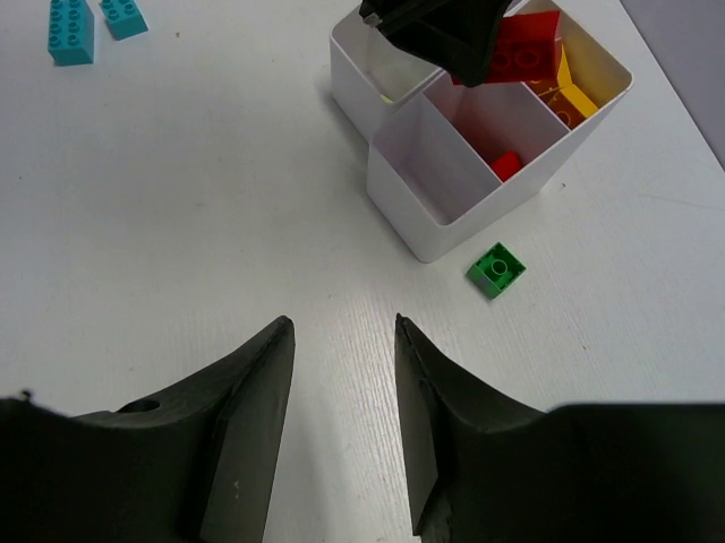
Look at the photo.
(1) A hand sweeping in sideways from the left side of the frame would come level with which one first, the small green brick seen at (496,268) or the cyan lego seen at (66,48)?
A. the small green brick
B. the cyan lego
Solution: B. the cyan lego
(2) Which of the image's two halves, right or left, should you print if you want the small green brick seen at (496,268) out of the print?
A. left
B. right
Solution: A. left
(3) In the picture, is moving to the cyan lego seen at (66,48) from the centre a move away from or towards the right edge?
A. towards
B. away from
Solution: B. away from
(4) In pixel coordinates with the origin at the top-left and y increasing downward, which has the smaller y value: the cyan lego seen at (66,48) or the small green brick seen at (496,268)?
A. the small green brick
B. the cyan lego
Solution: B. the cyan lego
(5) If a horizontal line sweeps up the photo from its bottom edge, which would it touch first, the cyan lego seen at (66,48) or the small green brick seen at (496,268)?
A. the cyan lego
B. the small green brick
Solution: B. the small green brick
